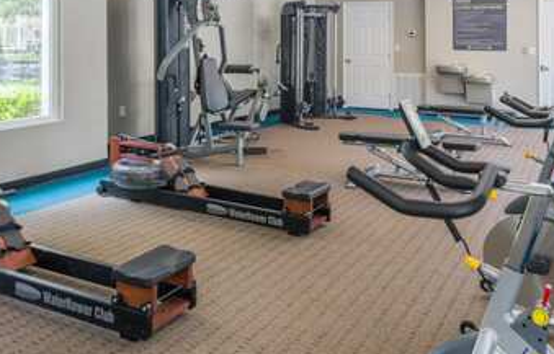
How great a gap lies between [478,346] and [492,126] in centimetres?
801

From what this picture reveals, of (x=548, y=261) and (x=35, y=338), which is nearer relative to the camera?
(x=548, y=261)

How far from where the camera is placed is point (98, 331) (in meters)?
2.91

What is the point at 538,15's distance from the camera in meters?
9.09

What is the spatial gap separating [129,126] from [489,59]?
19.5 feet

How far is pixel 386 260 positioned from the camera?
3.66 m

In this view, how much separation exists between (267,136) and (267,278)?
16.6 ft

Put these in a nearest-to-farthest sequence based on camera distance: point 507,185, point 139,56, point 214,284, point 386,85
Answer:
point 507,185, point 214,284, point 139,56, point 386,85

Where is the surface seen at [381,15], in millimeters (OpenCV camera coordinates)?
(1946, -3006, 10739)

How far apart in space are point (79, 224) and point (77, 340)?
1769 mm

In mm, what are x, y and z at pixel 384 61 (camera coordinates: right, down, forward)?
(2027, -2176, 10887)

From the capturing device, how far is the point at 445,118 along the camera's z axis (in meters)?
7.42

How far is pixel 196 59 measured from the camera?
6.51 m

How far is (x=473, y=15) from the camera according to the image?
963 cm

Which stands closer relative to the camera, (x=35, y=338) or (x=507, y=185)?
(x=507, y=185)

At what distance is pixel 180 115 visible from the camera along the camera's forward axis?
681cm

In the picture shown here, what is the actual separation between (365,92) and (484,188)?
1028 centimetres

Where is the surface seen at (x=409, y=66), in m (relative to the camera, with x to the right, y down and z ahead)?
(2.44, -2.05, 10.66)

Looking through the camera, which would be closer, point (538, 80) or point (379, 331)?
point (379, 331)

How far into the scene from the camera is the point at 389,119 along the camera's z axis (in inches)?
385

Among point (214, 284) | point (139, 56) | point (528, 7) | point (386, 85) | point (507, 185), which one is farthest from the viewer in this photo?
point (386, 85)

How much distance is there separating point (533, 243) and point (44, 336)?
91.4 inches

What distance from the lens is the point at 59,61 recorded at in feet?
19.0
